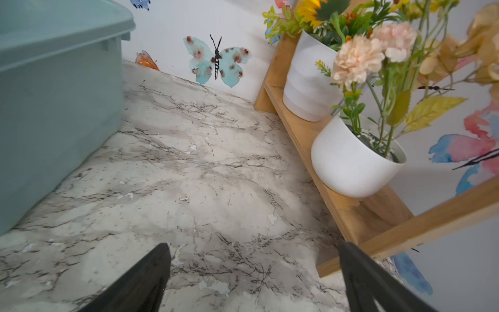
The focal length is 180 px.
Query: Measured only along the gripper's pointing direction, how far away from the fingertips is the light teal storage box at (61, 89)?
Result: Approx. 8.6 cm.
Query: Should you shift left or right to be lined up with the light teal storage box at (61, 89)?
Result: Left.
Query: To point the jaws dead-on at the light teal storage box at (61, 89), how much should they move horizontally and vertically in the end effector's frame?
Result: Left 15.6 cm; up 6.9 cm.
